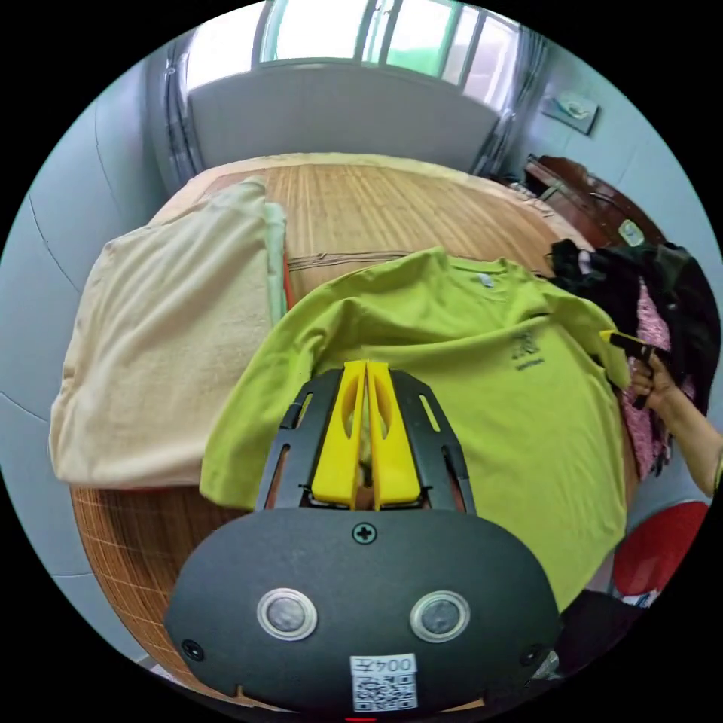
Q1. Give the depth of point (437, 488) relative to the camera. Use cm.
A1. 6.1 centimeters

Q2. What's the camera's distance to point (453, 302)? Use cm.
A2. 30.1 centimeters

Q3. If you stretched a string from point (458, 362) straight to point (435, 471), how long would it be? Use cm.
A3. 21.0 centimeters

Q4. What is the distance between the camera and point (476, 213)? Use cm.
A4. 51.9 centimeters

